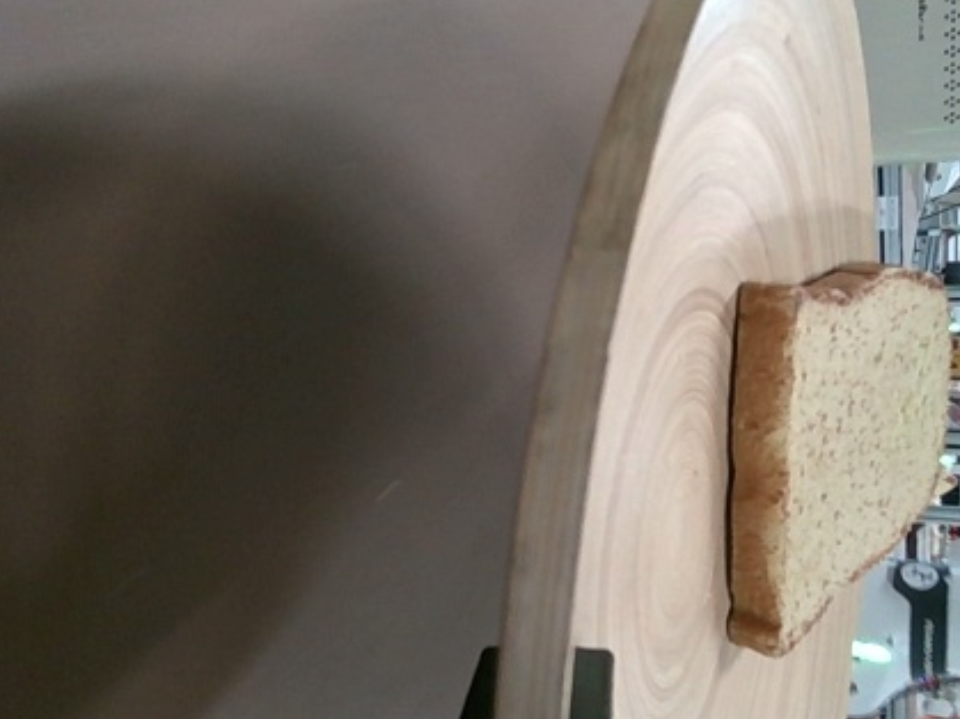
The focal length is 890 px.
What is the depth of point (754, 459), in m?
0.260
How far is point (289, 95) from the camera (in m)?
0.235
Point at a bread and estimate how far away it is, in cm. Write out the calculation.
Position in the image: (837, 424)
Edge pixels: (835, 590), (842, 268)
Size in pixels = sqrt((842 - 835)^2 + (590 - 268)^2) = 322 px
Actual size ≈ 10.7 cm
Distance = focal length * actual size / size in pixels = 890 * 10.7 / 322 = 29.6 cm
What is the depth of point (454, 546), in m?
0.315
